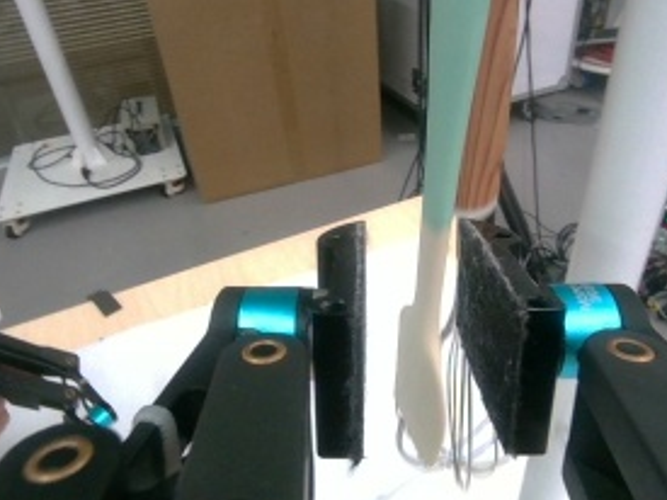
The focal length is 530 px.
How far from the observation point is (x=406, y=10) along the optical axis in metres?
2.057

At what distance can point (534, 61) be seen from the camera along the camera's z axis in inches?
88.28

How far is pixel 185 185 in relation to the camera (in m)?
2.094

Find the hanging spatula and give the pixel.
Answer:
(428,321)

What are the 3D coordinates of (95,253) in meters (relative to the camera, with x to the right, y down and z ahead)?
(-0.788, 0.011, 1.791)

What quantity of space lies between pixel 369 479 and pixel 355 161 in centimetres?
177.6

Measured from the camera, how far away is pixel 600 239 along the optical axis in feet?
0.439

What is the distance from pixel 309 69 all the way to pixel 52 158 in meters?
1.168

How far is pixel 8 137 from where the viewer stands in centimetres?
236.2

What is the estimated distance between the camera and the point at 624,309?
0.076 meters

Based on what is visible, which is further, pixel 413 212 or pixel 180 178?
pixel 180 178

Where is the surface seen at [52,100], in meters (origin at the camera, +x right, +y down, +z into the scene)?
(-1.225, -0.653, 2.348)

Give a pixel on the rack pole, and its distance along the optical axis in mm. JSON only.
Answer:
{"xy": [651, 115], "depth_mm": 110}

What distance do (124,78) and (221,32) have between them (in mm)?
832

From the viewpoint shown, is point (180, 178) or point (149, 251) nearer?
point (149, 251)

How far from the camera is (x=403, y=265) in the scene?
0.605 m

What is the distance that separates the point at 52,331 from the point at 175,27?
1.290 meters

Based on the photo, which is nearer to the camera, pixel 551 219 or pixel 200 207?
pixel 551 219

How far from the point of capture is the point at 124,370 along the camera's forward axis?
524 mm
